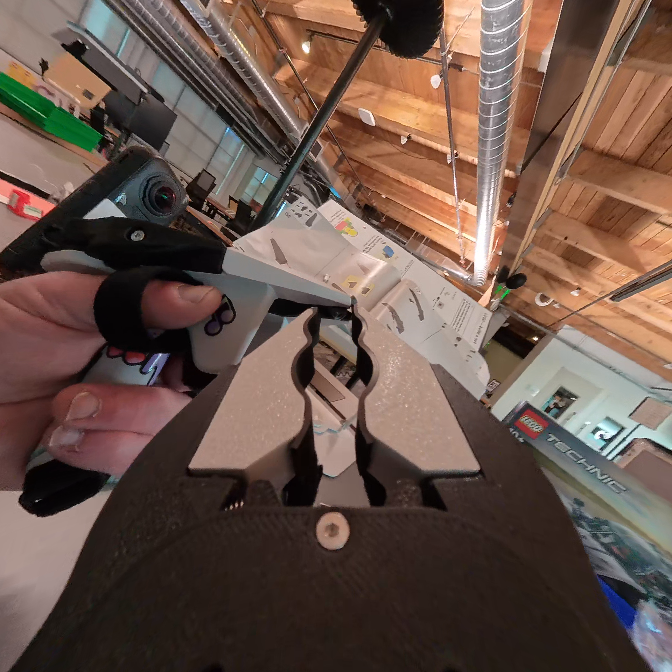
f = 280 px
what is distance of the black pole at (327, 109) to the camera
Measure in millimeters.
1083 millimeters
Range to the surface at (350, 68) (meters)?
1.041 meters
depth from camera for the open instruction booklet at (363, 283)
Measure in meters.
0.502 meters
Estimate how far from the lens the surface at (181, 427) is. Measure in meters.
0.072 meters
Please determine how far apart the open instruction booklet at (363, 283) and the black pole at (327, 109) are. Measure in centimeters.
97.4 centimeters
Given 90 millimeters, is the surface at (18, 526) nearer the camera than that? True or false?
false
